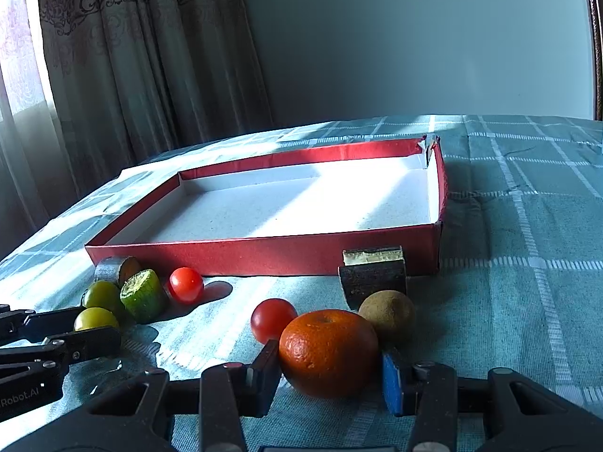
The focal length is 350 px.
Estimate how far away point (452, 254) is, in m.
0.229
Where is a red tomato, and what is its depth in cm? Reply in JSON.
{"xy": [272, 314], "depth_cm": 18.3}
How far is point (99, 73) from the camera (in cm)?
78.7
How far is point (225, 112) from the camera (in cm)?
124.1
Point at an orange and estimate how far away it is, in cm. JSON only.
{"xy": [327, 348], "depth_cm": 12.2}
